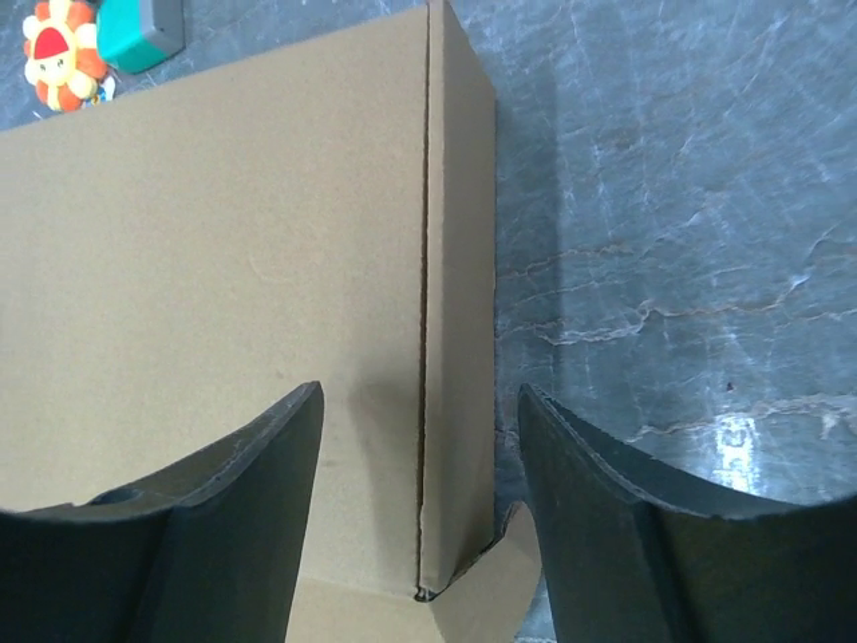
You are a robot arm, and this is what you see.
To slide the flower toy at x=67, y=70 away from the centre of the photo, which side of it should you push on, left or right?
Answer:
Right.
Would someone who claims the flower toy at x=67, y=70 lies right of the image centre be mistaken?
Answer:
Yes.
